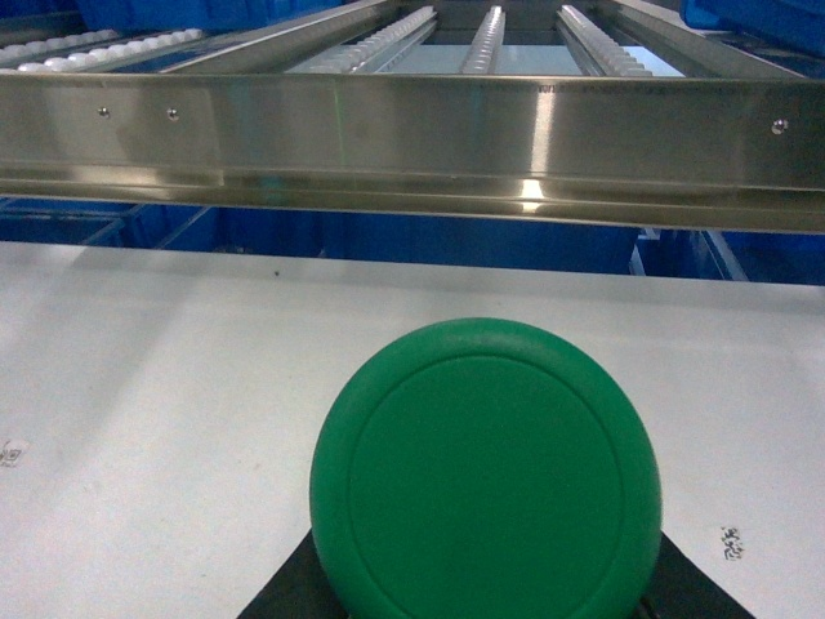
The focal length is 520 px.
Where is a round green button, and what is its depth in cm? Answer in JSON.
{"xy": [485, 482], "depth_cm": 6.3}
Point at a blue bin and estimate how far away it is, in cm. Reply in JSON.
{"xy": [786, 22], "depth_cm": 40.0}
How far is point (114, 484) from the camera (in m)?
0.333
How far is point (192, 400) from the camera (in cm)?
38.0
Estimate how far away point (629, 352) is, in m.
0.395
